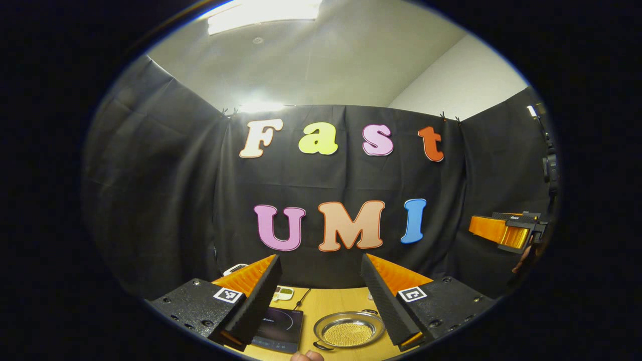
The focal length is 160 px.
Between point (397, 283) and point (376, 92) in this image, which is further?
point (376, 92)

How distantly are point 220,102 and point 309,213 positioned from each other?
2.652 metres

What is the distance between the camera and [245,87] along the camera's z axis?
172.7cm

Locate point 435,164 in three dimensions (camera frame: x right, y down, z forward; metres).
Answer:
(0.671, -0.126, 0.768)

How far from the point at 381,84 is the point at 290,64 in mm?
1181

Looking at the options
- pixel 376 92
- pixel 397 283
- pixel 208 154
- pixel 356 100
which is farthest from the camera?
pixel 356 100

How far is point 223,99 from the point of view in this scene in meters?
1.897

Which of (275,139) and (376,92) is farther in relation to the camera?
(376,92)

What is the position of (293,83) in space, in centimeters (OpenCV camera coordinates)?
(-37.1, -150.9, 173.0)

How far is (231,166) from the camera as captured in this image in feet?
2.916

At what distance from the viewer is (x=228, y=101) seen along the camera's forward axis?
1.988 m

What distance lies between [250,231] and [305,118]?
825 mm

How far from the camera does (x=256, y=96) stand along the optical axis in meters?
1.954

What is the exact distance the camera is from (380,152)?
0.806 metres

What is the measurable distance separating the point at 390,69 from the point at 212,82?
2419 mm

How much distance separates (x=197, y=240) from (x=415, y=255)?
1285mm

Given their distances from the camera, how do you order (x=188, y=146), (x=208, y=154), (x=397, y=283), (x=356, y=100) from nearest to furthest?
(x=397, y=283), (x=188, y=146), (x=208, y=154), (x=356, y=100)

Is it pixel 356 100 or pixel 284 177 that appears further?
pixel 356 100

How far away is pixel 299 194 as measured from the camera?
0.803 meters

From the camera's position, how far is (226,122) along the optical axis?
0.958 m

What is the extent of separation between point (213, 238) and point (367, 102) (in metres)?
2.562

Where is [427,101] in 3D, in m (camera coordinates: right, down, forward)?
(0.982, -0.861, 1.061)

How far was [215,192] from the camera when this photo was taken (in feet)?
2.799
